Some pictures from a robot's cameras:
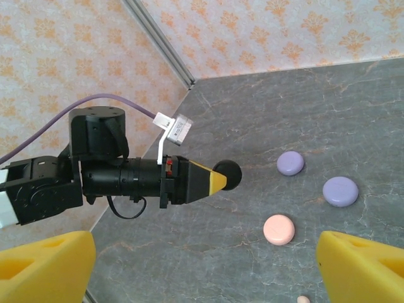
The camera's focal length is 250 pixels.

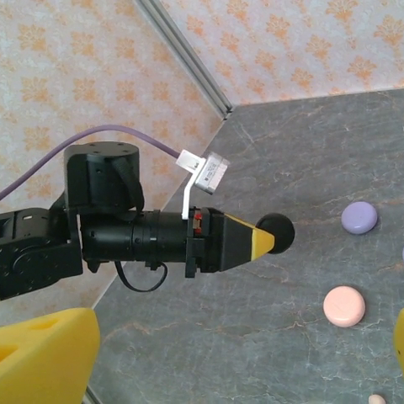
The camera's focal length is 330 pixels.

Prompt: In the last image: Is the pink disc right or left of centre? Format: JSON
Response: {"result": "right"}

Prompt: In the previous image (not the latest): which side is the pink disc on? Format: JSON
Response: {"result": "right"}

